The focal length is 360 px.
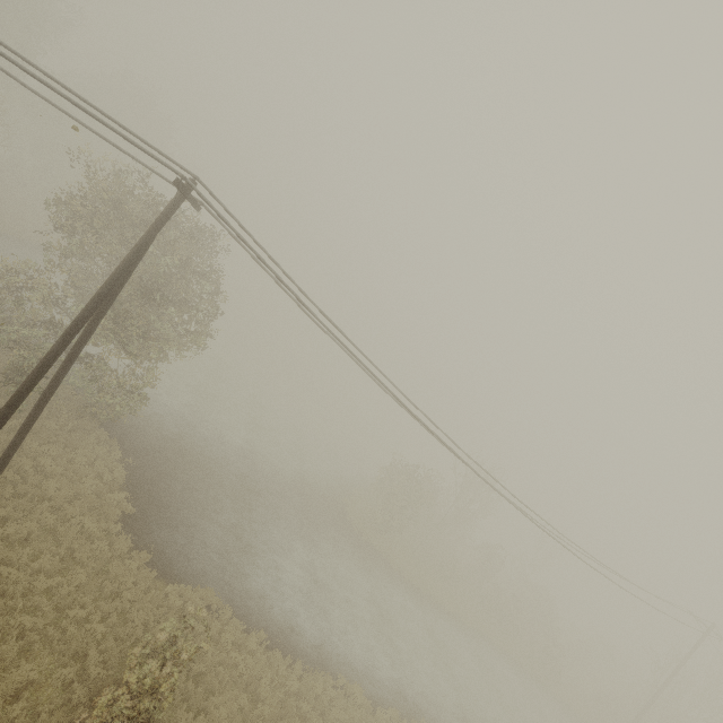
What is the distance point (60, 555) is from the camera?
39.4ft

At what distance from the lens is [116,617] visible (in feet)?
38.1

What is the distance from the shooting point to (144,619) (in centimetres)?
1212

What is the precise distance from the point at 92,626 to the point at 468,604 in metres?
28.9

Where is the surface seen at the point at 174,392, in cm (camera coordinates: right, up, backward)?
(-1403, -233, -2712)

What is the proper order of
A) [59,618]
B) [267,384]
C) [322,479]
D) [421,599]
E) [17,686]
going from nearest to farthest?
[17,686]
[59,618]
[421,599]
[322,479]
[267,384]

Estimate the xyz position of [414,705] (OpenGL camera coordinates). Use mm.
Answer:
(2577, -16875, -17734)

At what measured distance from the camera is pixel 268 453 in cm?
2942

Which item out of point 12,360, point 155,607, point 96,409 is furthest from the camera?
point 96,409

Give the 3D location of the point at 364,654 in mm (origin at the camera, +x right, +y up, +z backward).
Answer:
(143, -14876, -18344)

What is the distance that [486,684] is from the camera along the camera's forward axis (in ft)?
78.4

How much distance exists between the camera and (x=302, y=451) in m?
34.9

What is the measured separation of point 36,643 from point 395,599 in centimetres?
2044

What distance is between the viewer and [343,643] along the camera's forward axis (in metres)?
18.0

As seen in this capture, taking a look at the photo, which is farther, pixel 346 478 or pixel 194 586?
pixel 346 478

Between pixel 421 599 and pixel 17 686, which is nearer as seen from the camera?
pixel 17 686

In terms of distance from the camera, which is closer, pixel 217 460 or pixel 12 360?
pixel 12 360

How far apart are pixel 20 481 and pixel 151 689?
31.8ft

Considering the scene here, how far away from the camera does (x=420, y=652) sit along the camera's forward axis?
21859 mm

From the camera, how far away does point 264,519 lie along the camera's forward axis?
71.6ft

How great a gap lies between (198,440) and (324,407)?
113 ft

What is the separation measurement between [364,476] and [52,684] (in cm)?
3345
